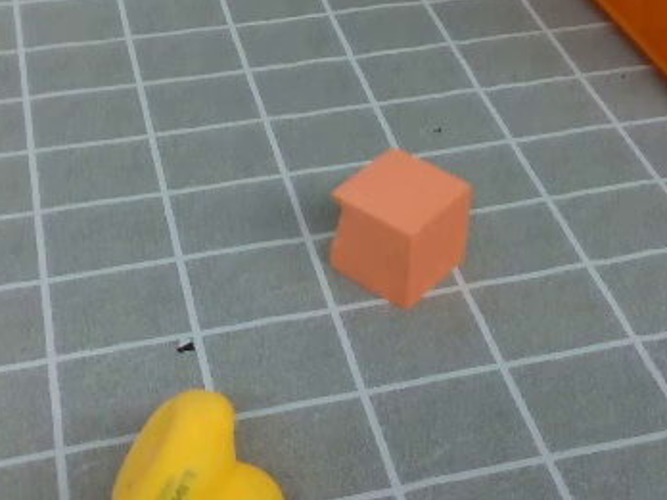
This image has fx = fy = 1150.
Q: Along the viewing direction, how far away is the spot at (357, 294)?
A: 0.426 meters
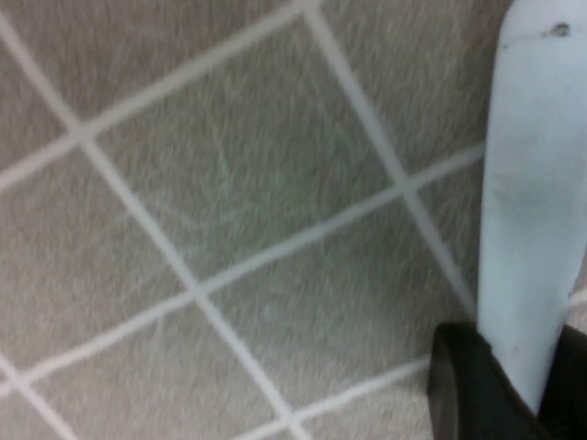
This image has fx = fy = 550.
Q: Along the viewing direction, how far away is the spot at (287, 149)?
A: 0.107 meters
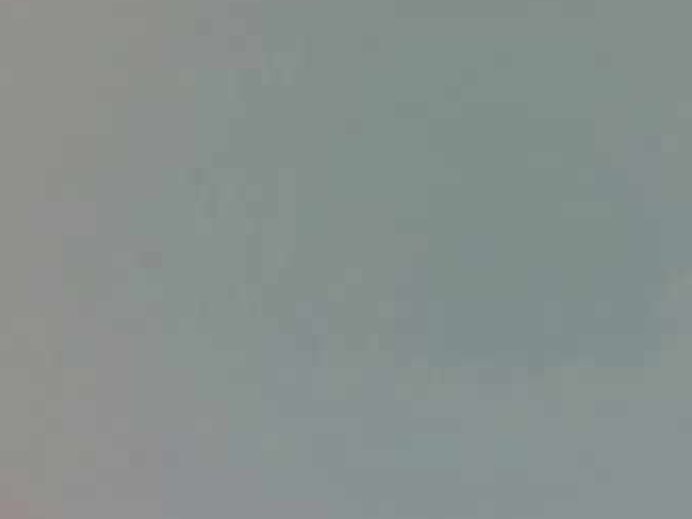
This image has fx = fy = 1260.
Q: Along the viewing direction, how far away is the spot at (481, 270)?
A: 0.334 meters
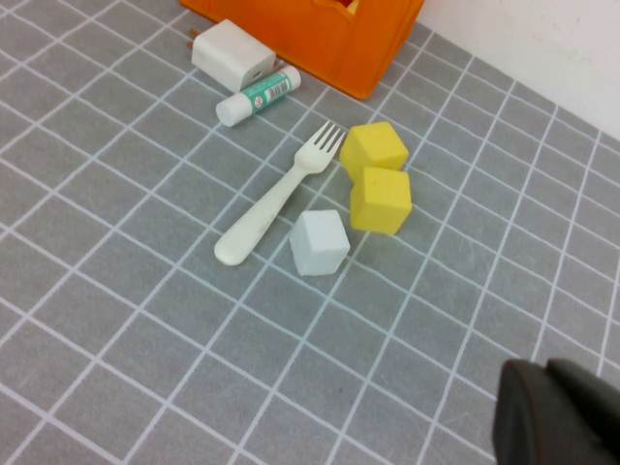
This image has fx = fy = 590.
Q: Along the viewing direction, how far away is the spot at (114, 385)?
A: 0.330 meters
